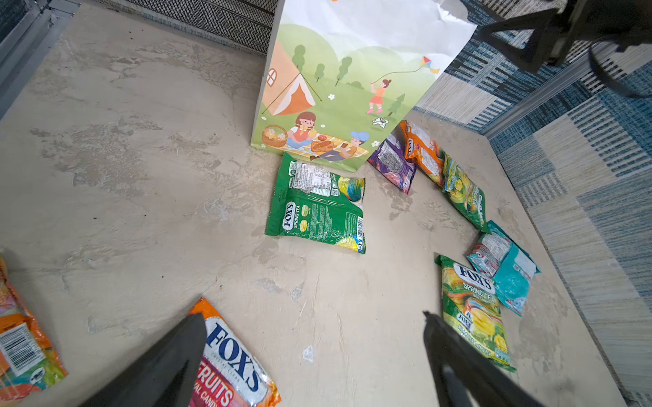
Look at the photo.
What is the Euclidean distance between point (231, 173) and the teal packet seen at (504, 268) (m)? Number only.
0.573
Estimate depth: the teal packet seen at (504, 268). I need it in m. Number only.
0.477
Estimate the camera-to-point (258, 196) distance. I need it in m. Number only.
0.360
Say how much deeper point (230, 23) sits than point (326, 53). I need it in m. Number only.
0.190
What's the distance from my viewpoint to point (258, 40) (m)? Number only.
0.486
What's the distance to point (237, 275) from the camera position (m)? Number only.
0.298
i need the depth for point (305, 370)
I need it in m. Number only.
0.281
